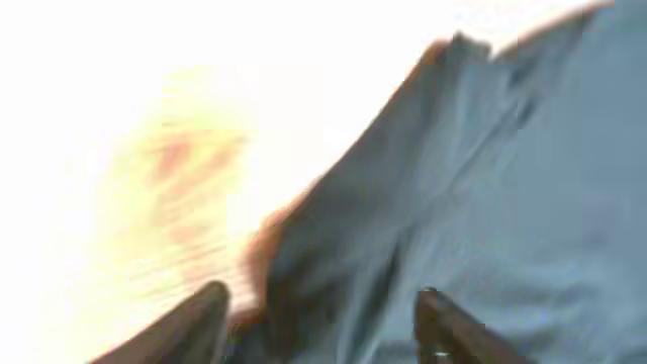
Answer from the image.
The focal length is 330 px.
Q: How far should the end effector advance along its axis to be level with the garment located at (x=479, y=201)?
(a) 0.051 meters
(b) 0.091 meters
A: b
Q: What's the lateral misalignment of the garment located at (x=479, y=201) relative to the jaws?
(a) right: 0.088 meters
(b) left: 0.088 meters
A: a
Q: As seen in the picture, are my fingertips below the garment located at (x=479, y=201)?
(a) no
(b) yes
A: b
